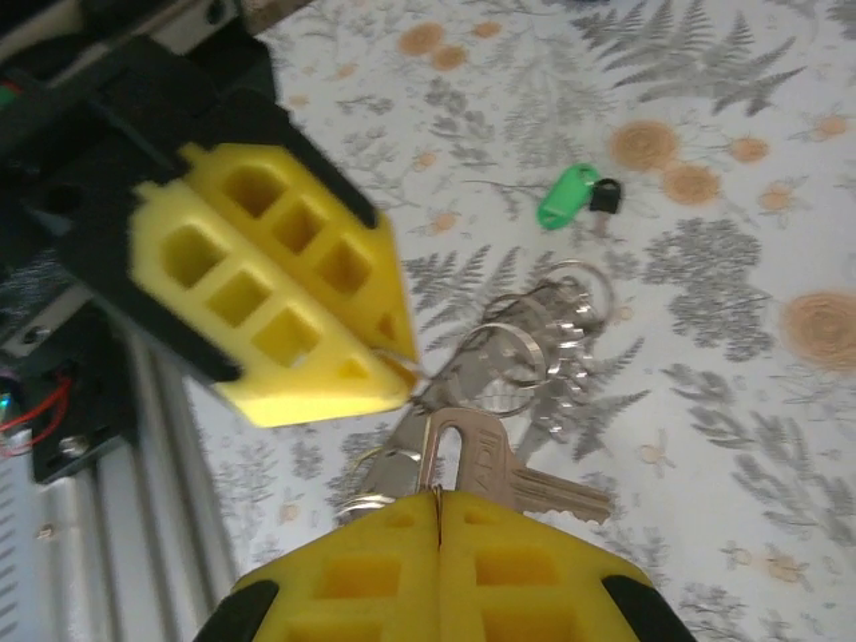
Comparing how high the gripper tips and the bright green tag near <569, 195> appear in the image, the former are lower.
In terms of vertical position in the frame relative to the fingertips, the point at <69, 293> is further up.
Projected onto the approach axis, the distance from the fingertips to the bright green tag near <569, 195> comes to 9.5 inches.
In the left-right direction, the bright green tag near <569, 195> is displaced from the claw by 3.2 inches right.
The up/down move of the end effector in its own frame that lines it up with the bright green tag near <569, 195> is 0.3 inches up.
